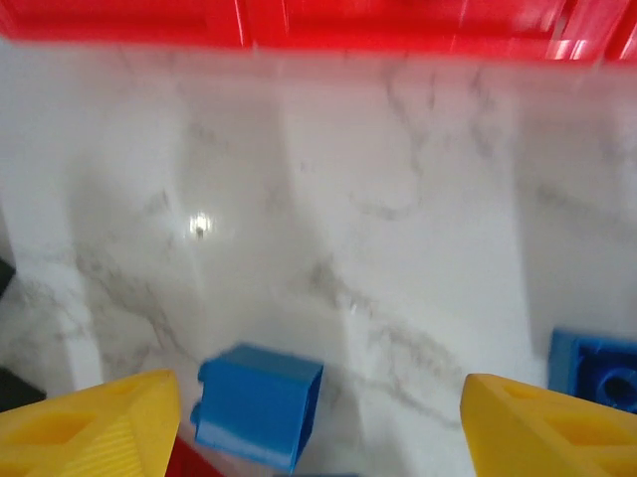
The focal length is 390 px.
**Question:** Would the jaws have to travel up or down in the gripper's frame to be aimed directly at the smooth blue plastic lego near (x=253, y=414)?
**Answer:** Down

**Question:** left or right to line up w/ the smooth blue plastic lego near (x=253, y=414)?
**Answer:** Left

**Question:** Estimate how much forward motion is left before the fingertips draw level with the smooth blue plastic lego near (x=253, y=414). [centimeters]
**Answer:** Approximately 3.0 cm

